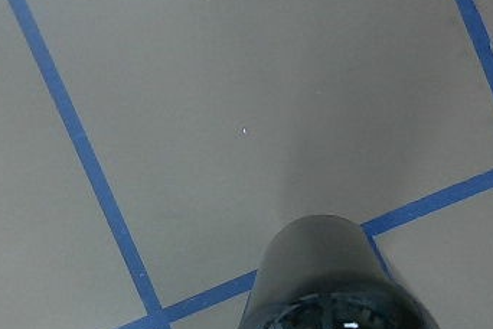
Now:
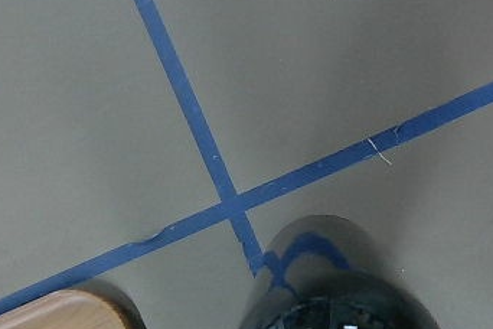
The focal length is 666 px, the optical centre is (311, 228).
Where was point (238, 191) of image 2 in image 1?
[163, 305]
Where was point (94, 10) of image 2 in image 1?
[32, 142]
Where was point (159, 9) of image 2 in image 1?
[91, 142]
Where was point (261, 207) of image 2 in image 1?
[184, 320]
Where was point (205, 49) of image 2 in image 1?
[133, 179]
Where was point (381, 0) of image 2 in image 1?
[289, 140]
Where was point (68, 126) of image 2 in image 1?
[7, 245]
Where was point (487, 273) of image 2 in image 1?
out of view
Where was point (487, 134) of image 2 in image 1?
[385, 258]
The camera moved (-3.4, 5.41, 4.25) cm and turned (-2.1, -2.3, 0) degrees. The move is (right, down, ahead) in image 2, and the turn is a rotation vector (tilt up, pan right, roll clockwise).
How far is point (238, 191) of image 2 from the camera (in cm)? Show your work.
In image 1: (163, 305)
Lens distortion: small
Without the rotation = (163, 305) rotated by (2.1, 2.3, 0) degrees = (191, 280)
Parallax in y = 280 - 191 = 89 px
Pixels from centre = 280 - 228 = 52 px
Depth = (focal length * move down - pixels from centre * move ahead) / parallax = (666 * 5.41 - 52 * 4.25) / 89 = (3603.06 - 221) / 89 = 3382.06 / 89 = 38.0 cm
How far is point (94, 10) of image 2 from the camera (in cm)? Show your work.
In image 1: (32, 142)
Lens distortion: small
Without the rotation = (32, 142) rotated by (2.1, 2.3, 0) degrees = (62, 119)
Parallax in y = 119 - 10 = 109 px
Pixels from centre = 119 - 228 = -109 px
Depth = (focal length * move down - pixels from centre * move ahead) / parallax = (666 * 5.41 - (-109) * 4.25) / 109 = (3603.06 - (-463.25)) / 109 = 4066.31 / 109 = 37.3 cm
